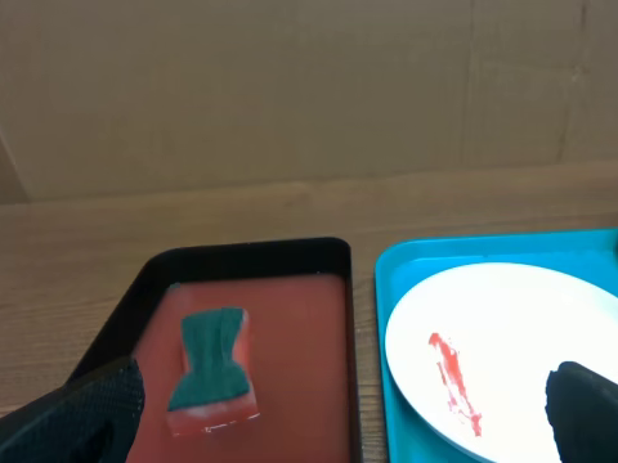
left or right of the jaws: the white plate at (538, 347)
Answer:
Right.
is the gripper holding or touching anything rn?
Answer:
No, the gripper fingers are open and nothing is held between them.
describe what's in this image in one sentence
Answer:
Two trays sit side by side on a wooden surface, a black-rimmed one with a red base holding a dark green item on a clear-and-red piece, and a blue one holding a white plate with a red streak, with dark gripper fingers at the lower edges.
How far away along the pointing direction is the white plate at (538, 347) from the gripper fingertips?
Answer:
17 centimetres.
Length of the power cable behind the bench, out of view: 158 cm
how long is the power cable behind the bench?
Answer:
The power cable is 158 cm long.
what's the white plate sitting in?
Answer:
The white plate is in the blue tray.
